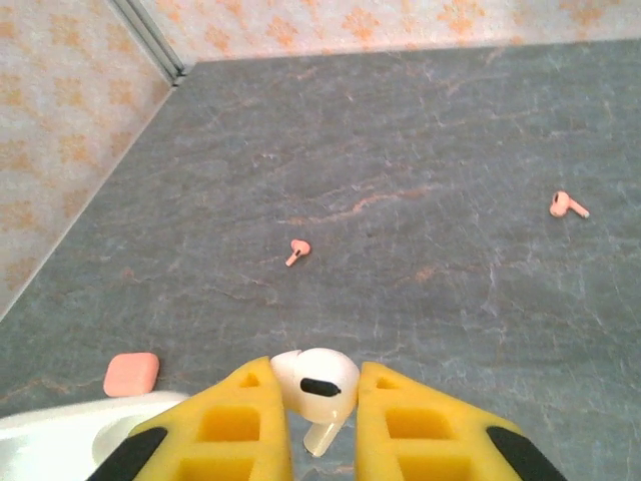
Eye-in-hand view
Input: What's the camera's distance to the pink case at (131, 374)? Give it in mm. No need to be exact.
Output: 403
Input: What's the camera's distance to the point at (464, 436)? Give it in mm. No need to be exact.
Output: 61
Input: What's the camera's distance to the white earbud at (315, 373)? Give it in mm. No need to be exact.
Output: 81
Input: What's the camera's distance to the point at (328, 153)? Give it in mm. No need to be exact.
Output: 506
Input: What's the camera's distance to the point at (90, 84)? Give it in mm. No need to be exact.
Output: 684
Input: What's the camera's distance to the point at (301, 256)? Give it in mm. No need to be exact.
Output: 433
Input: Work out how far the pink case at (131, 374) is from the white earbud at (315, 373). Give it in mm. No need to be exact.
Output: 395
